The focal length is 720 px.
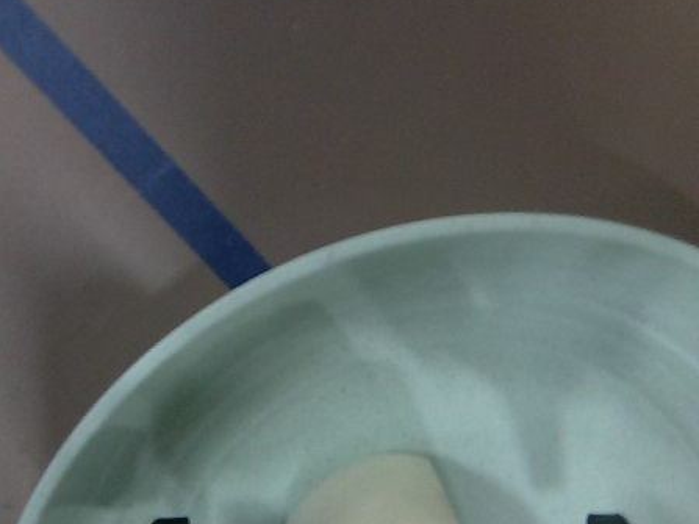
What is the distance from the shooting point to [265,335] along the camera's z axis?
0.140 metres

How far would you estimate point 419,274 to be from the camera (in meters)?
0.141

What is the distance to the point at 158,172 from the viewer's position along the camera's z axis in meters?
0.146

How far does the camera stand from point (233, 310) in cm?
12.7

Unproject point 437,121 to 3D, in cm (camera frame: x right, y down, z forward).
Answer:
(1.8, -2.9, 15.2)

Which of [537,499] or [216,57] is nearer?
[216,57]

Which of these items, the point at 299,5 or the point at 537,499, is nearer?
the point at 299,5

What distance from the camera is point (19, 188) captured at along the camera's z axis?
0.470 feet

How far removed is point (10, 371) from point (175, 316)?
0.036 metres

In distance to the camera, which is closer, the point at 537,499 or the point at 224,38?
the point at 224,38

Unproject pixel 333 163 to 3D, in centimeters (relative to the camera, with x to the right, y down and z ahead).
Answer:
(-0.3, -2.0, 15.0)

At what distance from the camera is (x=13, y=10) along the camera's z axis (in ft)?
0.452

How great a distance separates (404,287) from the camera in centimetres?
14.3

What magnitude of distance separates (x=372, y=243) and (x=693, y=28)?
0.087 metres

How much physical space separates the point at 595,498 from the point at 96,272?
0.123 meters

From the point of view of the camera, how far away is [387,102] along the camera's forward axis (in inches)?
5.90

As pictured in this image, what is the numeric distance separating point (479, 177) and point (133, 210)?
72 millimetres

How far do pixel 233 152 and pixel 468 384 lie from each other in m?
0.071

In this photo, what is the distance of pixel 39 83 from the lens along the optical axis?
0.461ft

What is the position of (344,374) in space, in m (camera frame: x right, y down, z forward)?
(-0.001, 0.024, 0.154)

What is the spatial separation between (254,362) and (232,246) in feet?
0.082
